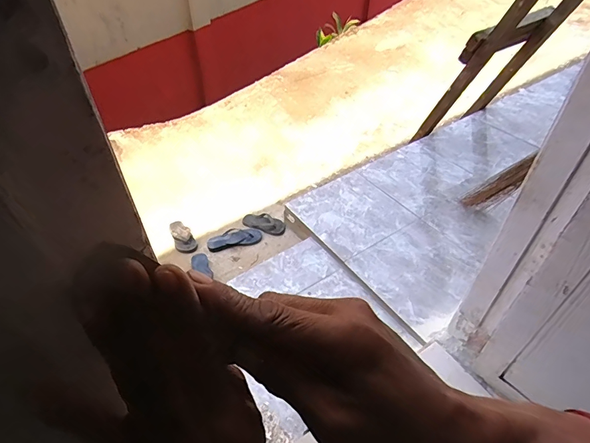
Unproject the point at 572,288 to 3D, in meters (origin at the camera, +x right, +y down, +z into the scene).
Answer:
(0.522, 0.127, 0.795)

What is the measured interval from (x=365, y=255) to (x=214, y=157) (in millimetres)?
1089

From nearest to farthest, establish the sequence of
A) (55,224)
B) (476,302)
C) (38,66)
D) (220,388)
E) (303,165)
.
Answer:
(38,66), (55,224), (220,388), (476,302), (303,165)

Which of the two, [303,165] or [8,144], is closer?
[8,144]

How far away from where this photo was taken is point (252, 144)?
2223mm

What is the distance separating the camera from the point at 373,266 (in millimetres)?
1448

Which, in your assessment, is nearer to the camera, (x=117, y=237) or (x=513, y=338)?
(x=117, y=237)

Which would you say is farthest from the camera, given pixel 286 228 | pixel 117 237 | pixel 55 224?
pixel 286 228

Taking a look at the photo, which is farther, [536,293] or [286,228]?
[286,228]

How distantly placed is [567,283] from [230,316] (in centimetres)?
81.0

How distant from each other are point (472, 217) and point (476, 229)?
61 millimetres

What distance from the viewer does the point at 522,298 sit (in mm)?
900

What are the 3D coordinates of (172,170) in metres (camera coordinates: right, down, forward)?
(-0.658, -0.272, 2.089)

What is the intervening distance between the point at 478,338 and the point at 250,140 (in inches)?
60.76

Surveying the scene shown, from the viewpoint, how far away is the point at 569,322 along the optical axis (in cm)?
82.4

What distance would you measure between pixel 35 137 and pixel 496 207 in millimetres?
1669

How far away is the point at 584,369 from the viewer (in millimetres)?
837

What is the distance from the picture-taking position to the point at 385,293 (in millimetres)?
1386

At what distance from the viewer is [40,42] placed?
0.423 ft

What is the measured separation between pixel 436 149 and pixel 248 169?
3.097 ft

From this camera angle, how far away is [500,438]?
0.246 meters

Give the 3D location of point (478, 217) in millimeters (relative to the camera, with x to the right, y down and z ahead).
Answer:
(719, -14, 1628)

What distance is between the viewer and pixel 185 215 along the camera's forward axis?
2.029 meters
